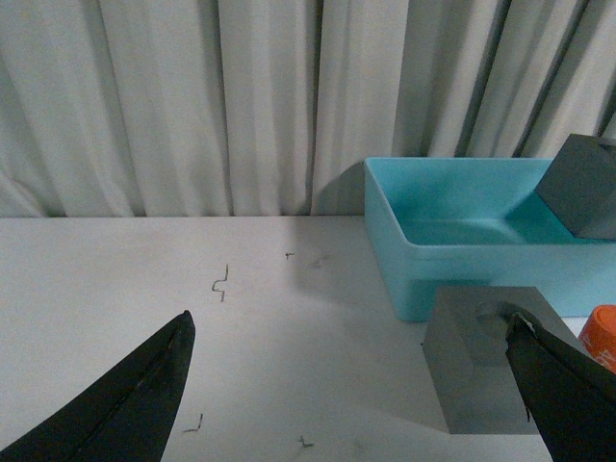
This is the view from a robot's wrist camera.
Prompt: Should the TCP slide left or right to align with the box located at 465,344?
Response: right

Prompt: i need the depth for the box located at 465,344
Response: 0.284m

Prompt: In its own camera frame, must the tool tip rise or drop to point straight at the box located at 465,344?
Response: down

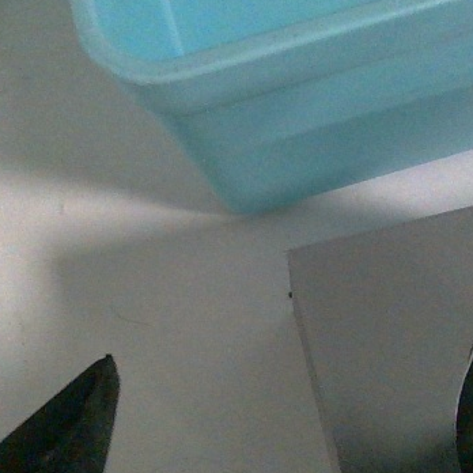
Prompt: Should the TCP slide left or right to align with the box located at 428,317?
Response: right

Prompt: i need the depth for the turquoise plastic bin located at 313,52
Response: 0.087m

Prompt: In its own camera frame, must the tool tip rise or drop to point straight at the box located at 428,317?
Response: up

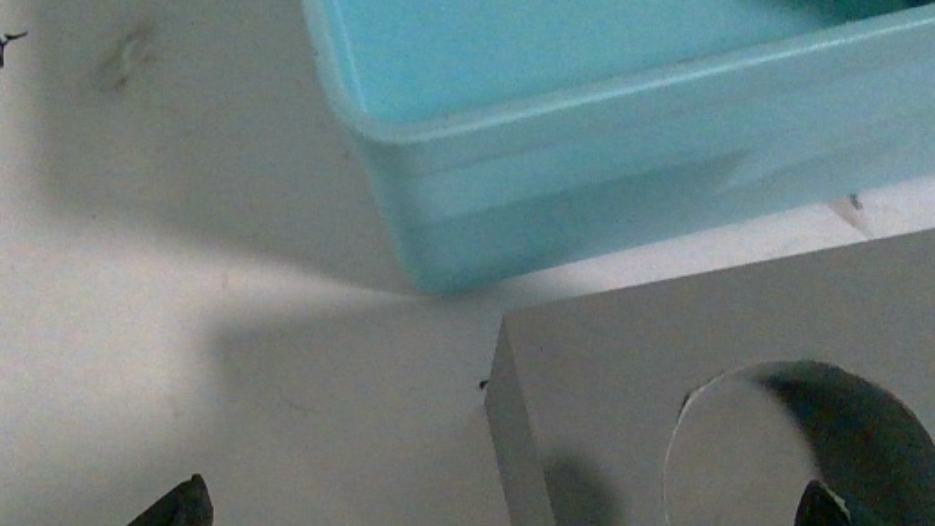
Prompt: Should the TCP slide left or right to align with the box located at 666,414?
Response: right

Prompt: i need the depth for the turquoise plastic bin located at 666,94
Response: 0.127m

Prompt: In its own camera frame, must the tool tip rise or drop to point straight at the turquoise plastic bin?
Response: up

